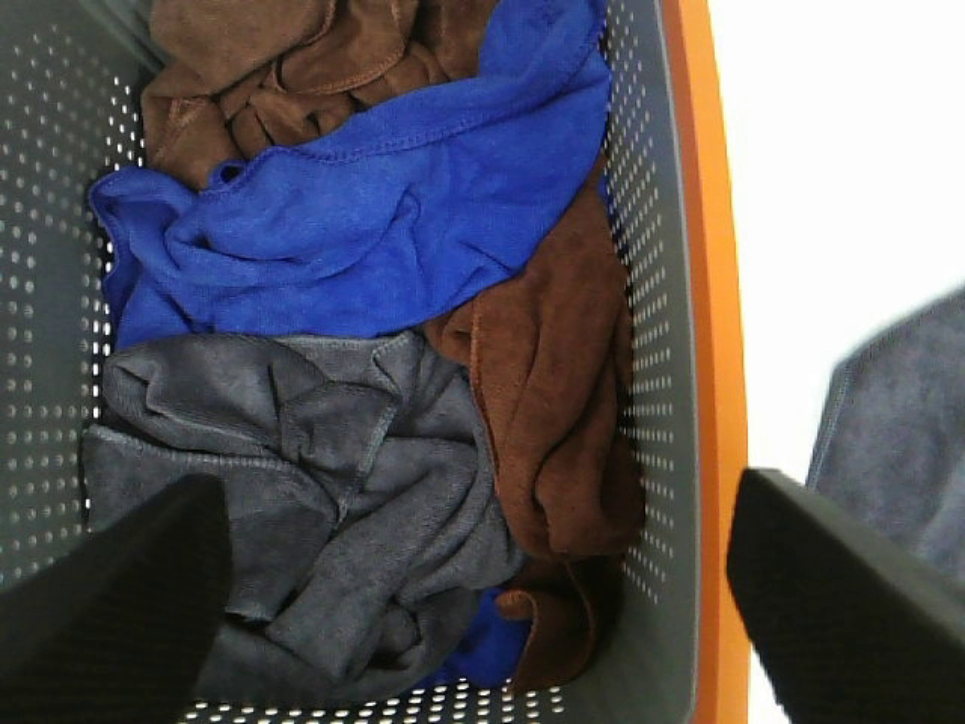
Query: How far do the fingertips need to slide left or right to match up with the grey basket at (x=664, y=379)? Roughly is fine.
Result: 73 mm right.
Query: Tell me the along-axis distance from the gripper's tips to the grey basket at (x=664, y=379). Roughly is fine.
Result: 156 mm.
